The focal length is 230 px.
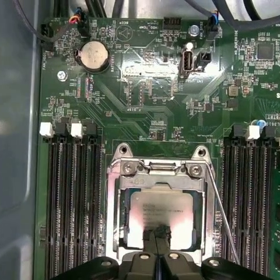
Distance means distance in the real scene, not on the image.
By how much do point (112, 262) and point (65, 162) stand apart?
8.7 centimetres

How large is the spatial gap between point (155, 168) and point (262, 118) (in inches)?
3.33

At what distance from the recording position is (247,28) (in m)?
0.156

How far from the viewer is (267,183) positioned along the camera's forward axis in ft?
0.522

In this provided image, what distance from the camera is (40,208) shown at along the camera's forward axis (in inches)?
6.50

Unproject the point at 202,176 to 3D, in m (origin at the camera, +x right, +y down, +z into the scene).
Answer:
(0.043, 0.025, 0.161)

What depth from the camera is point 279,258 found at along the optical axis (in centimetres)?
14.6

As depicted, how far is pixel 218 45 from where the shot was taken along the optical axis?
16.7cm

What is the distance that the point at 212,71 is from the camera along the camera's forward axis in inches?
6.58

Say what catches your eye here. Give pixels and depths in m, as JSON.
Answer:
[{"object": "cpu", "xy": [160, 204], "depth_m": 0.158}]

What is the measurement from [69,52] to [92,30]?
0.078ft

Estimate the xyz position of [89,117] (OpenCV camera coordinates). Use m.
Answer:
(-0.037, -0.016, 0.168)

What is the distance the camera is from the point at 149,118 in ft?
0.549

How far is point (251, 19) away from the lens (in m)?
0.178

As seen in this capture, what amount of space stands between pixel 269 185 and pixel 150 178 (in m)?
0.083
